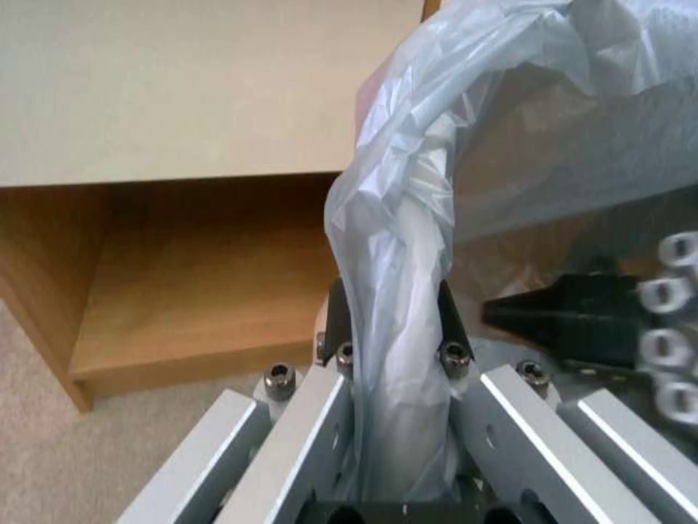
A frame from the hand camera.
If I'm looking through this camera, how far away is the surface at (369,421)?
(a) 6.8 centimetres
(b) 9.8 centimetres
(b) 9.8 centimetres
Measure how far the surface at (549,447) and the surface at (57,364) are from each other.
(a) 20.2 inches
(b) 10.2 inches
(a) 20.2 inches
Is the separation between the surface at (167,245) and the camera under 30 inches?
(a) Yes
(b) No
(a) Yes
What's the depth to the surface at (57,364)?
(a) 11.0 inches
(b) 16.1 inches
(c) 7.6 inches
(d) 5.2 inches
(b) 16.1 inches
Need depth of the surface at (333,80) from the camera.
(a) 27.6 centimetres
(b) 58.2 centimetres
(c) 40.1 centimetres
(a) 27.6 centimetres
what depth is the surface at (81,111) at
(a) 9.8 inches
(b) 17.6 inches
(a) 9.8 inches
